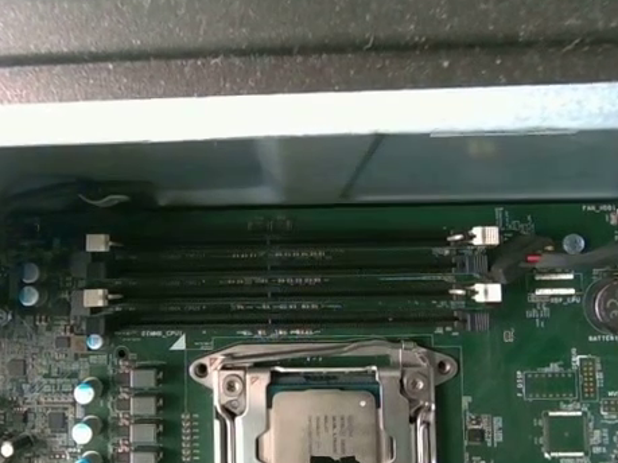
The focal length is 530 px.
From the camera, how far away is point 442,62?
65 mm

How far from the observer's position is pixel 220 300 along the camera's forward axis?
0.207m

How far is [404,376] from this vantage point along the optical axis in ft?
0.666

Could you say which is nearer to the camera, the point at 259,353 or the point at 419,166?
the point at 419,166

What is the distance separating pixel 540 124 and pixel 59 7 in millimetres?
60

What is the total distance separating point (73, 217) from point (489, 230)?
16.1 centimetres

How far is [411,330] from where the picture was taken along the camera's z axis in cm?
20.9

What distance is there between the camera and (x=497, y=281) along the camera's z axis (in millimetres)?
194

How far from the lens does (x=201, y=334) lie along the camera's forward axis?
0.681ft

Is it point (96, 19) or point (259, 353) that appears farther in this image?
point (259, 353)

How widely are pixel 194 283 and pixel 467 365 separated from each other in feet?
0.364

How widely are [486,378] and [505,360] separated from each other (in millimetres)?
10

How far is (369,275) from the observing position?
0.209m

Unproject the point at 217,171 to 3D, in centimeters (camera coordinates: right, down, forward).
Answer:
(-2.9, -1.9, 16.9)

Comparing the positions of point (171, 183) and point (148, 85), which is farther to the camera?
point (171, 183)

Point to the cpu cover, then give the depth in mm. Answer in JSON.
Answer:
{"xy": [325, 446], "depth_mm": 197}

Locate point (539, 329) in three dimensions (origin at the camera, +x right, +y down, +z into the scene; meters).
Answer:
(0.089, 0.038, 0.212)

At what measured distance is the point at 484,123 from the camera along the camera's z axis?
65 mm
